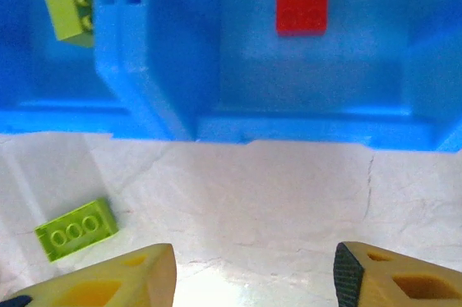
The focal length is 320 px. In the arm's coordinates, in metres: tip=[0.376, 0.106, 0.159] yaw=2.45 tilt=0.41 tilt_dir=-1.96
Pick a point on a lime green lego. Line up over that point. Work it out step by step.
Lime green lego: pixel (86, 226)
Going straight down, the gripper lands at: (279, 173)
Gap right in the image ≈ -0.151 m
Gap up in the image ≈ -0.043 m
Image right, in the arm's axes = (cos(yaw), sin(yaw)) = (cos(2.45), sin(2.45)) = (-0.770, 0.638)
Image up, in the arm's axes = (-sin(yaw), cos(yaw)) = (-0.638, -0.770)
Move = gap right × image right + gap up × image up = -0.151 × (-0.770, 0.638) + (-0.043) × (-0.638, -0.770) = (0.144, -0.063) m
Goal = tip + move = (0.376, 0.106) + (0.144, -0.063) = (0.520, 0.043) m
Distance to move = √(0.144² + (-0.063)²) = 0.157 m
Already lined up (within 0.02 m)? 0.157 ≥ 0.02, so no
